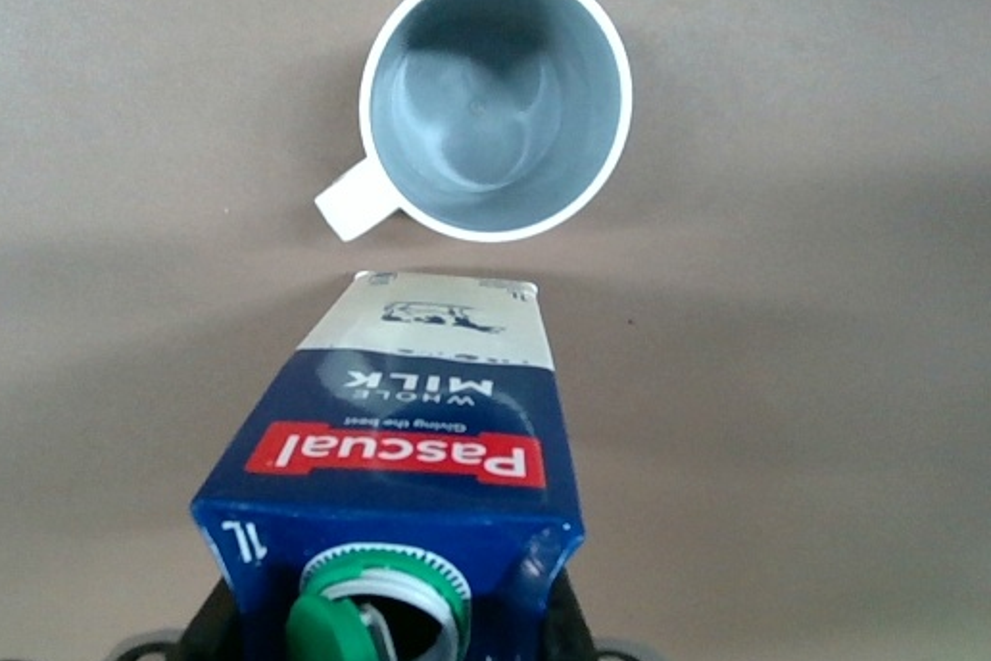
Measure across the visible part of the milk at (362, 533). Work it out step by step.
True span ≈ 6.3 cm
Edges: (209, 538), (581, 526)
Span in the image = sqrt((581 - 209)^2 + (538 - 526)^2) = 372 px
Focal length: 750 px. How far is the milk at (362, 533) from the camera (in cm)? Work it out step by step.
Depth = focal length * true span / span in the image = 750 * 6.3 / 372 = 12.7 cm
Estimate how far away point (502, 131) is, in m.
0.31
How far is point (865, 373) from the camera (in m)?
0.35
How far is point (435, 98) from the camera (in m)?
0.31
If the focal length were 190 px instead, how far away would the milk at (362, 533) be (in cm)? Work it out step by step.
Depth = focal length * true span / span in the image = 190 * 6.3 / 372 = 3.2 cm
